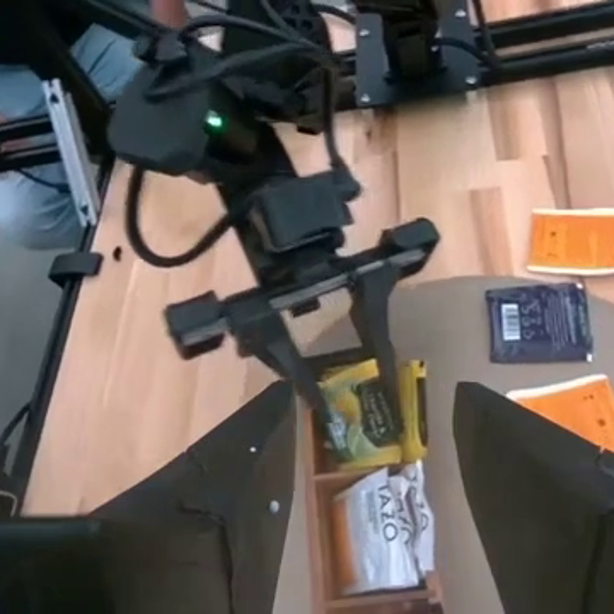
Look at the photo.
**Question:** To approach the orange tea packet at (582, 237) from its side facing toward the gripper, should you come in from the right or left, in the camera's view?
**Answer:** left

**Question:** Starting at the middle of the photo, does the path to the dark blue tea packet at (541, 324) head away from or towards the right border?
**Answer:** towards

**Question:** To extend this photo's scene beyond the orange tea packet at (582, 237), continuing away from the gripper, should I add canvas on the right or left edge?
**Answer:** right

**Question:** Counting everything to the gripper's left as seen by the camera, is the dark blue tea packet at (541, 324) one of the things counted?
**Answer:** no

